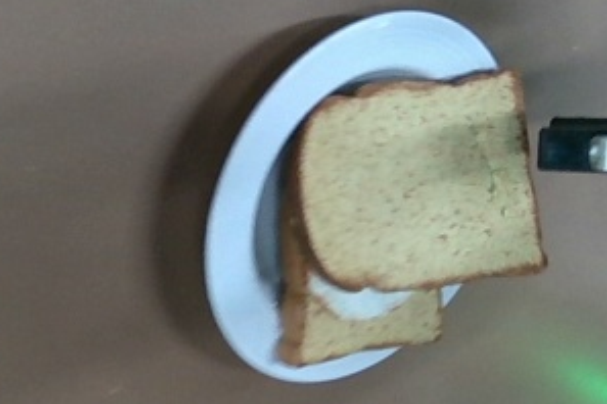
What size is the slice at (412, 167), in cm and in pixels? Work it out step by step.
Actual size ≈ 10.9 cm
Endpoints: (401, 82), (429, 286)
Apparent size = √((429 - 401)² + (286 - 82)²) = 206 px
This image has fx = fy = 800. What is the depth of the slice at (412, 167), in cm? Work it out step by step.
Distance from the camera = focal length × actual size / apparent size = 800 × 10.9 / 206 = 42.3 cm
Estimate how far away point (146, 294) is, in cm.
42.8
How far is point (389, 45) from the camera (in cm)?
40.6
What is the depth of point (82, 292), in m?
0.406
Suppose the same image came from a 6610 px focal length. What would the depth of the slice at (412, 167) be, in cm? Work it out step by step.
Distance from the camera = focal length × actual size / apparent size = 6610 × 10.9 / 206 = 349.8 cm
